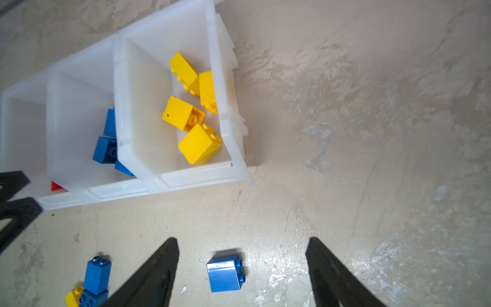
Operator: What forward distance along the gripper's axis separates the fingertips from the small blue lego at (x=225, y=275)? Use centimeters. Just the number.
Robot: 6
Operator: gripper to the yellow brick at (x=181, y=115) move?? left right up down fwd back
Use centimeters.
Robot: left: 7, up: 3, forward: 15
Operator: Sideways move to line up with the small blue lego at (x=225, y=275), please. Use centimeters.
Robot: left: 2
